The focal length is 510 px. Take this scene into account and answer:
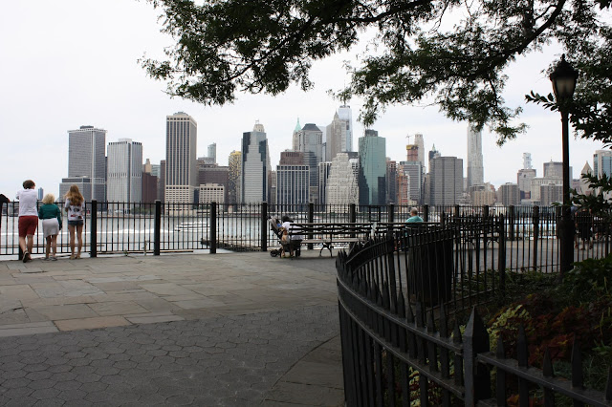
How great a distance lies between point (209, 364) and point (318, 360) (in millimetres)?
965

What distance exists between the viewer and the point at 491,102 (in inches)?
505

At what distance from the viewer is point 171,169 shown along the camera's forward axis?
7006 cm

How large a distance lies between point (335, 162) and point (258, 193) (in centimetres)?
1126

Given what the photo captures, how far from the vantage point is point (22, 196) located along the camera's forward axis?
1166 centimetres

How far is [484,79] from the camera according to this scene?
1238 centimetres

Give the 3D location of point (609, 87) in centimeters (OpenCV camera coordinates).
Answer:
(426, -163, 713)

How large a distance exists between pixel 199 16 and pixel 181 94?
4.71ft

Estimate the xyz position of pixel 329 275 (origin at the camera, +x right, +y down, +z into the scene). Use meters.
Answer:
(0.48, 1.47, 10.33)

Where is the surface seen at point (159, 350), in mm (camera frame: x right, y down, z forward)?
(-1374, 1374, 4754)

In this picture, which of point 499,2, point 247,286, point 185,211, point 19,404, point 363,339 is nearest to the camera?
point 363,339

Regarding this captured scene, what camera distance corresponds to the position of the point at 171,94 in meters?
9.13

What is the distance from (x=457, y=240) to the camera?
600cm

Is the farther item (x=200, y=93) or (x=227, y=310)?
(x=200, y=93)

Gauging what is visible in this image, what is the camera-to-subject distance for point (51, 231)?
12203 millimetres

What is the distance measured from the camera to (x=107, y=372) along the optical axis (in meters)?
4.13

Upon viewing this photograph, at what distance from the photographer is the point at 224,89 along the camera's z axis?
9.25 m

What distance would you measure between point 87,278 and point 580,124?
8483 millimetres

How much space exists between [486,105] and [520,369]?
12.6 m

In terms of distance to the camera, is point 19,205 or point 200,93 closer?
point 200,93

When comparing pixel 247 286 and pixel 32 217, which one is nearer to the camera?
pixel 247 286

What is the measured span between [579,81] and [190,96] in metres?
10.7

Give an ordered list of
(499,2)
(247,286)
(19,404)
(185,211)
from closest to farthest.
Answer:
(19,404) < (247,286) < (499,2) < (185,211)
